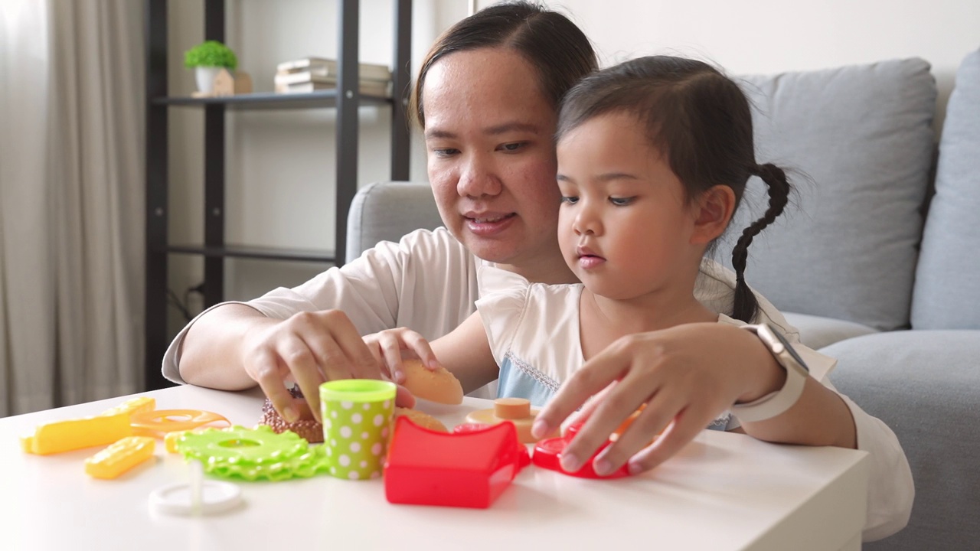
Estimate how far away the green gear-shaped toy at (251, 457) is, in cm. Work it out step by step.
Endpoints: (176, 451), (326, 456)
Actual size ≈ 10.3 cm
Size in pixels = √((326 - 176)² + (456 - 451)²) = 150 px
Focal length ≈ 890 px
Distance = focal length · actual size / size in pixels = 890 · 10.3 / 150 = 61.1 cm
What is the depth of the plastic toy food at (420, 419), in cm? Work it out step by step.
Endpoints: (394, 416), (446, 427)
Actual size ≈ 4.1 cm
Size in pixels = √((446 - 394)² + (427 - 416)²) = 53 px
Distance = focal length · actual size / size in pixels = 890 · 4.1 / 53 = 68.8 cm
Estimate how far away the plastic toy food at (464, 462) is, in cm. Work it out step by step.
Endpoints: (385, 459), (526, 464)
Actual size ≈ 8.7 cm
Size in pixels = √((526 - 385)² + (464 - 459)²) = 141 px
Distance = focal length · actual size / size in pixels = 890 · 8.7 / 141 = 54.9 cm
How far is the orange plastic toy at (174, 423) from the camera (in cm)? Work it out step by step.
Endpoints: (130, 426), (227, 419)
Actual size ≈ 7.9 cm
Size in pixels = √((227 - 130)² + (426 - 419)²) = 97 px
Distance = focal length · actual size / size in pixels = 890 · 7.9 / 97 = 72.5 cm
